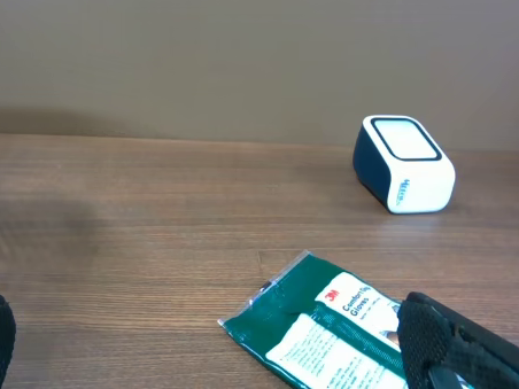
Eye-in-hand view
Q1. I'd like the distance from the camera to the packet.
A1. Roughly 29.5 centimetres

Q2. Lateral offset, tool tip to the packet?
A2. 8.5 centimetres right

